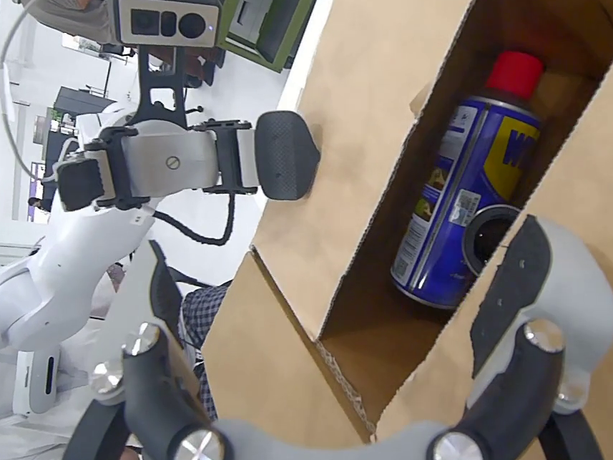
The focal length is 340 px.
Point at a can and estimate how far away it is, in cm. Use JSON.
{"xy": [493, 132], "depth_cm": 22.3}
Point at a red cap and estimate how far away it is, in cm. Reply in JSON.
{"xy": [516, 74], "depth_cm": 22.7}
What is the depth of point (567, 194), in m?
0.107
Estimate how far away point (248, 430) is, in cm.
6.2
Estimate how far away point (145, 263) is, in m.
0.102
